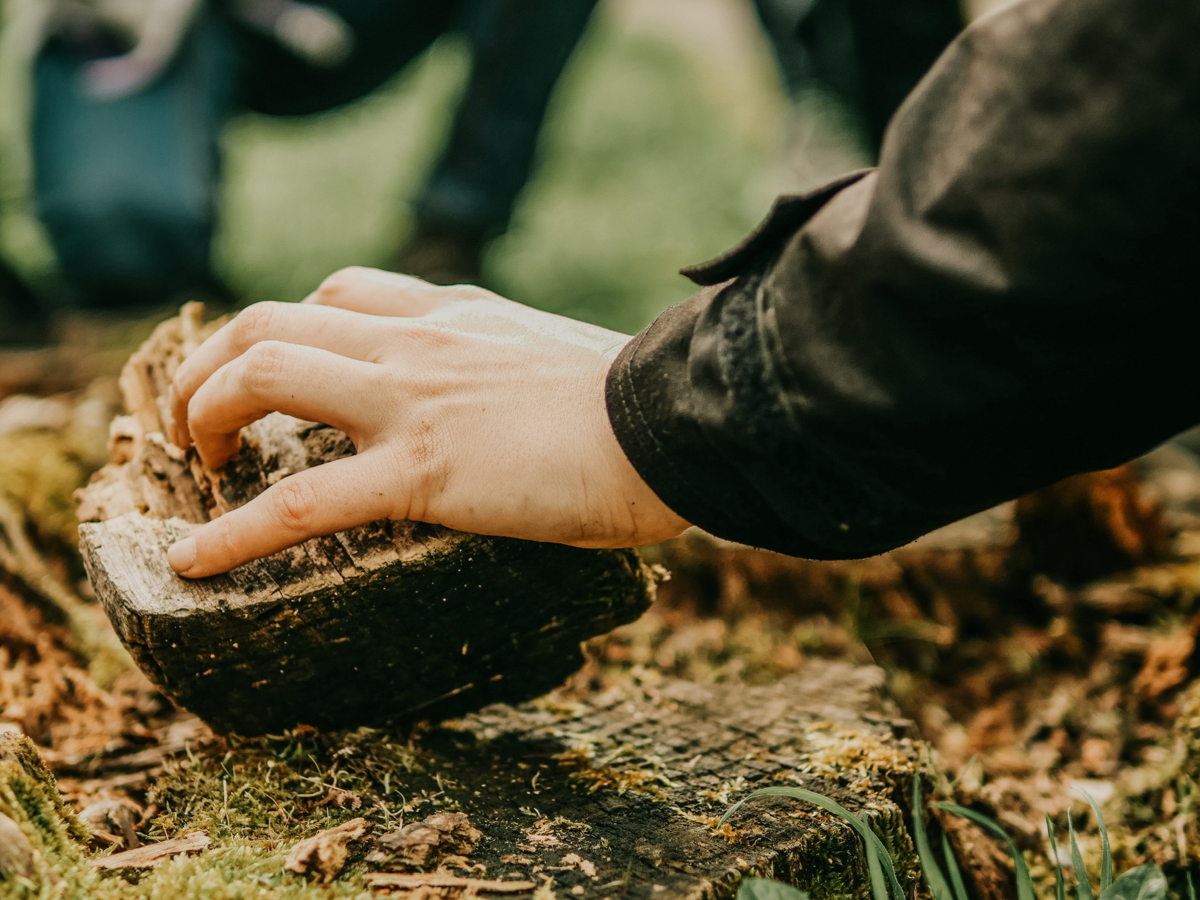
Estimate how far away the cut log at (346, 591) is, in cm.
54.4
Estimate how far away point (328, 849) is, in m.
0.503
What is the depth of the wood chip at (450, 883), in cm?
49.9
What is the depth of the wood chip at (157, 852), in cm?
51.1
